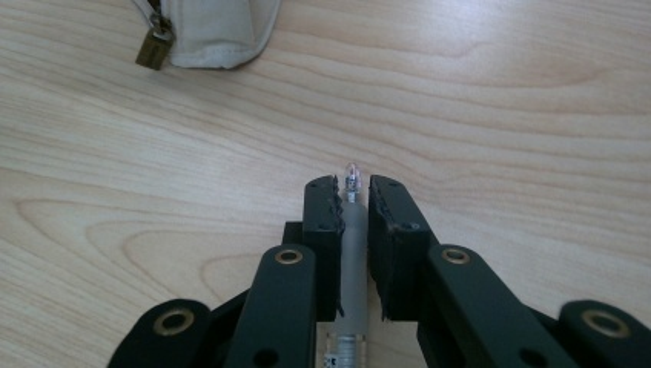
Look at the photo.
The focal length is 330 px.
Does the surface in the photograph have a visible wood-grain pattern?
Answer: Yes, the surface has a visible wood-grain pattern.
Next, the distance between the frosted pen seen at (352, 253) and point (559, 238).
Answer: 7 centimetres
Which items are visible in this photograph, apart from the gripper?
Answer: A pen and part of a pale fabric item with a zipper pull are visible on a wooden surface.
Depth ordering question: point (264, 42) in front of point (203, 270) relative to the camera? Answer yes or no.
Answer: no
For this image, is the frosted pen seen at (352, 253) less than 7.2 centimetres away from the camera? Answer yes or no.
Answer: no
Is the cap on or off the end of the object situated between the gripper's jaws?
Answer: The cap is off, as the tip of the object is exposed.
